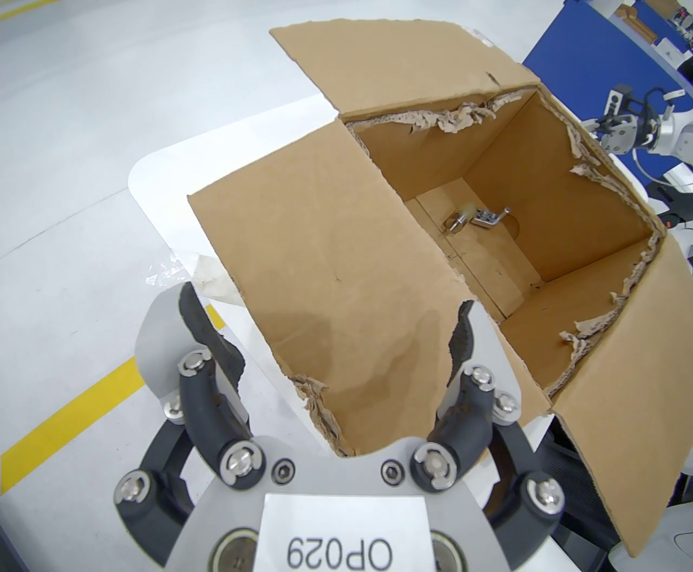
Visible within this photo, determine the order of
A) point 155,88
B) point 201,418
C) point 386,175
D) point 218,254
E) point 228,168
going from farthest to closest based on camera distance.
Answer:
point 155,88
point 228,168
point 386,175
point 218,254
point 201,418

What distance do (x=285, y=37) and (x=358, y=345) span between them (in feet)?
0.840

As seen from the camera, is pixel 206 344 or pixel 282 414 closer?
pixel 206 344

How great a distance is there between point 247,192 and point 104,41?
2053 mm

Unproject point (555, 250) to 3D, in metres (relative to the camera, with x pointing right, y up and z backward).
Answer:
(0.309, 0.058, -0.351)

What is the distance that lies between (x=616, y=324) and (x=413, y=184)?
0.846 ft

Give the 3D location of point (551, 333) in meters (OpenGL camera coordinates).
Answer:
(0.192, -0.037, -0.223)

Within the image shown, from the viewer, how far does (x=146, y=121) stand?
110.2 cm

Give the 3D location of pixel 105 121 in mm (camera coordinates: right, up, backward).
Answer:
(-1023, 755, -1061)

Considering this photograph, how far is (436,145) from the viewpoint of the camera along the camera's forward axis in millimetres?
281

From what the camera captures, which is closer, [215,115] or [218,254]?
[218,254]

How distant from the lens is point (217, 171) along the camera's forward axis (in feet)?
1.098

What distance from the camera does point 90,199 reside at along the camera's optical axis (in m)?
0.934

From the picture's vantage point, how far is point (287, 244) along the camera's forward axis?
6.19 inches

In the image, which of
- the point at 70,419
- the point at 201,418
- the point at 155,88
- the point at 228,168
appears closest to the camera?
the point at 201,418

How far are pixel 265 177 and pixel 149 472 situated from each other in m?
0.161

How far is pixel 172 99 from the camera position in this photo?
3.847ft

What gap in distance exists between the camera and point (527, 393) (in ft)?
0.463

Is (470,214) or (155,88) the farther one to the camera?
(155,88)

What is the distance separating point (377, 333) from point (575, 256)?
1.176 feet

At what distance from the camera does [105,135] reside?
1039 millimetres

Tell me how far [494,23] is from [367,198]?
3.647m

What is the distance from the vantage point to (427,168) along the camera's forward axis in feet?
1.062
